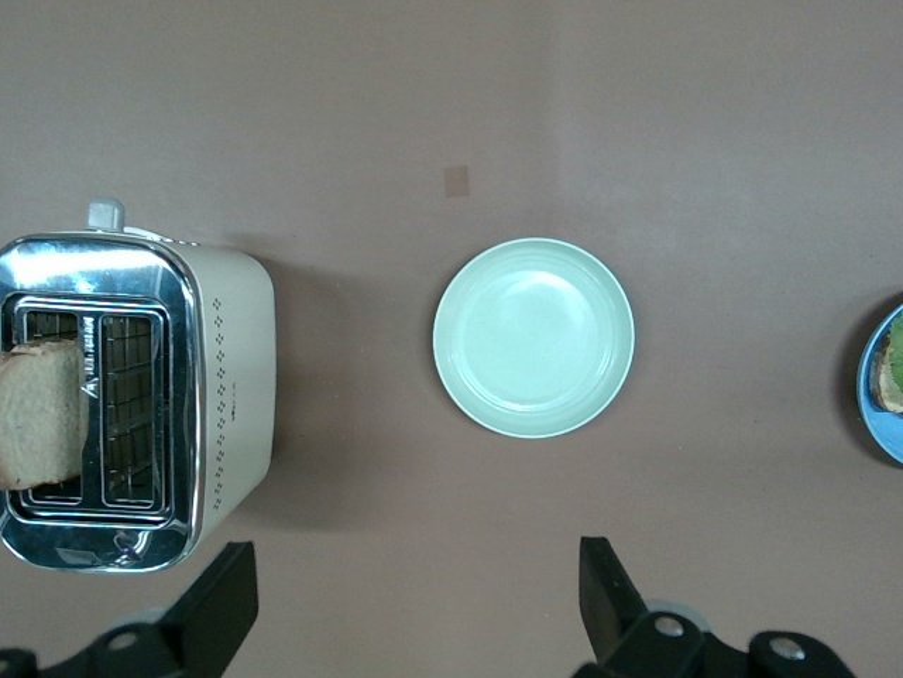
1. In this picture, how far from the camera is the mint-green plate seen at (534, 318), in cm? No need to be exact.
about 55 cm
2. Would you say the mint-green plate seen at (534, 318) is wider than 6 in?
yes
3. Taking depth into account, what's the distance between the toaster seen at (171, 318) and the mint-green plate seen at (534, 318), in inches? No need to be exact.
about 13 in
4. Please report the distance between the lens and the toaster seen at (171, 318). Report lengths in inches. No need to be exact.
about 15 in
